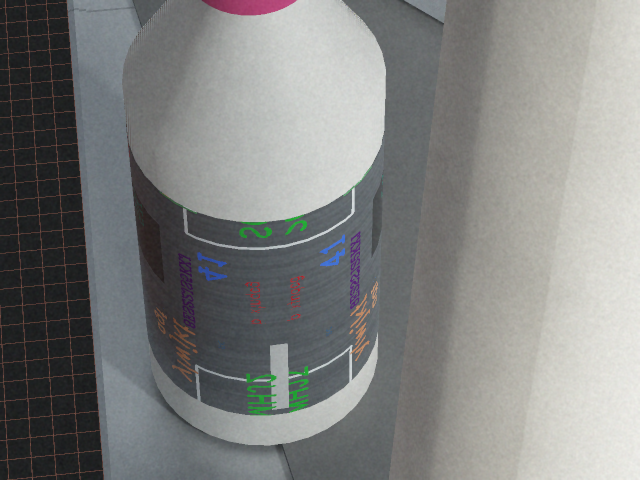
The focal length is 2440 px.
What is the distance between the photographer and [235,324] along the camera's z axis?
617mm

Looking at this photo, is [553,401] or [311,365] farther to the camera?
[311,365]

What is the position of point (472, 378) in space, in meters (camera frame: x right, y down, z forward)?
(0.022, 0.020, 0.359)

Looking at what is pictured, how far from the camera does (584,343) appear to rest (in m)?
0.341

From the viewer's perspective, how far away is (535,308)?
34.1 centimetres

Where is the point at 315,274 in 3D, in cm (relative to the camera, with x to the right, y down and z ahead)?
(-0.1, 0.9, 60.5)

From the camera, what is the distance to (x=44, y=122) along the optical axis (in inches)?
62.32

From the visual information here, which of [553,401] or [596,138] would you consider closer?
[596,138]

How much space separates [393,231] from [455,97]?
1.197ft

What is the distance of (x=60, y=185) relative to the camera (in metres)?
1.551

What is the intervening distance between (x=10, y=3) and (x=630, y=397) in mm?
1339

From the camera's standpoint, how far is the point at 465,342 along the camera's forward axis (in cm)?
35.6

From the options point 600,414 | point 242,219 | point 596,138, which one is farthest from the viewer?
point 242,219

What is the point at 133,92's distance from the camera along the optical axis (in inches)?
22.83

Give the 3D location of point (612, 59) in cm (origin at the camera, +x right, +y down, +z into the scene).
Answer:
(3.7, -2.3, 31.1)

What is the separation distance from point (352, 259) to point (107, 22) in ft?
0.586

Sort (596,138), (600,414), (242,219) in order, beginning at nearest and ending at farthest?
(596,138) < (600,414) < (242,219)

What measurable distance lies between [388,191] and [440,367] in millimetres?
351

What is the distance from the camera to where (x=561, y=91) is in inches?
12.54

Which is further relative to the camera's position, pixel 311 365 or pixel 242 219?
pixel 311 365

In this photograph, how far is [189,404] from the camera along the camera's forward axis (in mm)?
658

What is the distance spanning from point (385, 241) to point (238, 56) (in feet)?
0.515

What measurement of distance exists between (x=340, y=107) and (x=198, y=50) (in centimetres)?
3.7
